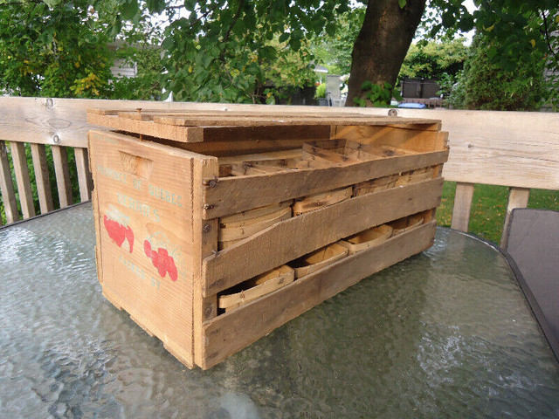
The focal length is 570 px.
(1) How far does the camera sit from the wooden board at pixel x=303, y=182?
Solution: 99.7 cm
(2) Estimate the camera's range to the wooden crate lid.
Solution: 87.4 cm
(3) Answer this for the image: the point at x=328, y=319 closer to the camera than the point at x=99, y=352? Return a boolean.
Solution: False
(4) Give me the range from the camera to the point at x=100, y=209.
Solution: 108.4 cm
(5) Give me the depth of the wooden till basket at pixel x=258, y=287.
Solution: 95.0 cm
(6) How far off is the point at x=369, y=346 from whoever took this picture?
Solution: 99.0 cm
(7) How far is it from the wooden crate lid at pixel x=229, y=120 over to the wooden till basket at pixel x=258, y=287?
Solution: 28.0 cm
